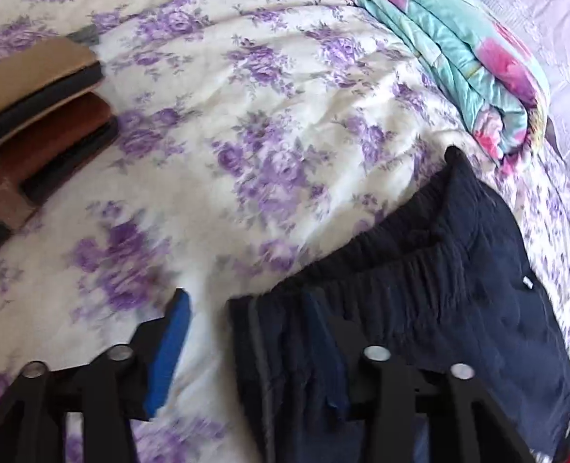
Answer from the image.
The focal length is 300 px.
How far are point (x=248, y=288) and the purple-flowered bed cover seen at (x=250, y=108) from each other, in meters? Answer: 0.109 m
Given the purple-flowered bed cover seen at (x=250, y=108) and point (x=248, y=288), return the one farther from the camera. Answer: The purple-flowered bed cover seen at (x=250, y=108)
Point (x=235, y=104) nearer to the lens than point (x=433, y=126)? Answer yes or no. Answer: Yes
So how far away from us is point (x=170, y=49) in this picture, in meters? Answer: 0.165 m
